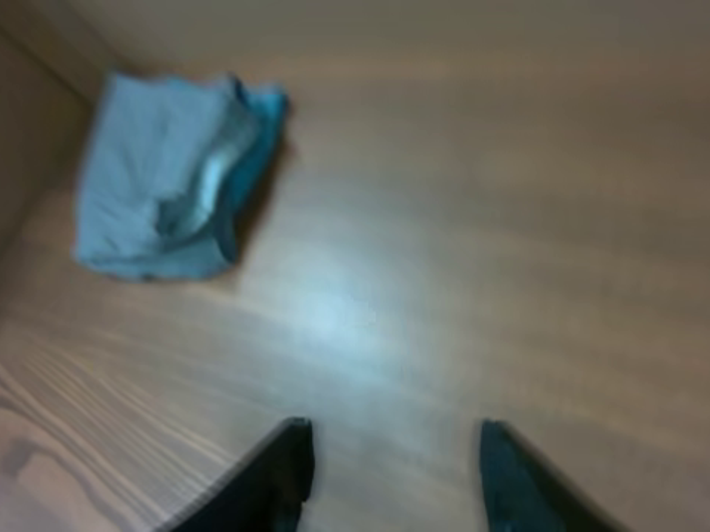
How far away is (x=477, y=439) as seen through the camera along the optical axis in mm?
384

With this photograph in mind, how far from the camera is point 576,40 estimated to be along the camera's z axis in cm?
49.5

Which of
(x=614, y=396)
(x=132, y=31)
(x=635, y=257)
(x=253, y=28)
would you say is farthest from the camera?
(x=132, y=31)

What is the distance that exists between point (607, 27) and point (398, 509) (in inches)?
19.73

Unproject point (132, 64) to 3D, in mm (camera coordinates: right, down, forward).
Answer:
(-412, -377, 927)

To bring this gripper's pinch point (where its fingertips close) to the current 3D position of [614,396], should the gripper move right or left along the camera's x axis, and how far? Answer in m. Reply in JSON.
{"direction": "right", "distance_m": 0.192}

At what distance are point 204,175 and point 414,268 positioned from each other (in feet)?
0.897

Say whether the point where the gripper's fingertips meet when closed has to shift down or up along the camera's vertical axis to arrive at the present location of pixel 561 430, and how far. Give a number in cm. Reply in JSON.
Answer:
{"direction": "down", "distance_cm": 9.4}

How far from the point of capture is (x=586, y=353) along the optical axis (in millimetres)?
374

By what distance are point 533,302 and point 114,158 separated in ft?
1.863

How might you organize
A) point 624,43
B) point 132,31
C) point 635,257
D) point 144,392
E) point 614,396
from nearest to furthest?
1. point 614,396
2. point 635,257
3. point 624,43
4. point 144,392
5. point 132,31

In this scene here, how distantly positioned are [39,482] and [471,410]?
50.0 centimetres

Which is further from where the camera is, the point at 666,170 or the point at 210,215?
the point at 210,215

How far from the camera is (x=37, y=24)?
2.659ft

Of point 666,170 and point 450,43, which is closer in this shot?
point 666,170

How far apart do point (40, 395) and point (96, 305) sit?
0.413ft

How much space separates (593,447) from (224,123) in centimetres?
51.0

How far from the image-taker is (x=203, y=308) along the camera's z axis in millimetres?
577

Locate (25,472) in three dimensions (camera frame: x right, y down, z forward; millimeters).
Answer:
(-378, 239, 585)

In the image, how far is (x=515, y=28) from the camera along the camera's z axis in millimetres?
513

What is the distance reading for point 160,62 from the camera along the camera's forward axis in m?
0.883

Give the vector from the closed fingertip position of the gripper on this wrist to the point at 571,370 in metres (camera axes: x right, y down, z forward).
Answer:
(0.168, 0.050, 0.280)

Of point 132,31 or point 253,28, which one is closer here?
point 253,28

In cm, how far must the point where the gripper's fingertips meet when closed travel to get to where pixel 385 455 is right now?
34.2

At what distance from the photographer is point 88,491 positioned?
534 millimetres

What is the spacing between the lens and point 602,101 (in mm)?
466

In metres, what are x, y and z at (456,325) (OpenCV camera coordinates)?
(0.093, 0.055, 0.433)
